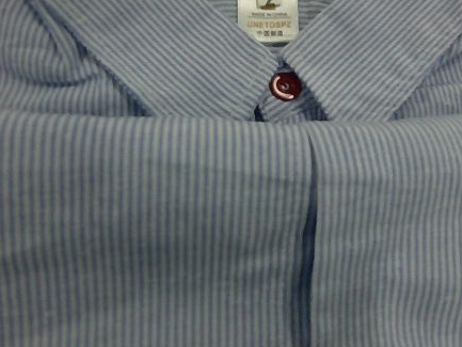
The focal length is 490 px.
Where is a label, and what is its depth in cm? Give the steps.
Pixel: (266, 11)
Edge pixels: (238, 16), (298, 16)
Size in pixels = 298 − 238 = 60 px
True size ≈ 2.5 cm
Depth = focal length × true size / size in pixels = 490 × 2.5 / 60 = 20.4 cm
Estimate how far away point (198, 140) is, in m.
0.146
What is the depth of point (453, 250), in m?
0.161
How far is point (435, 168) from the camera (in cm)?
15.8
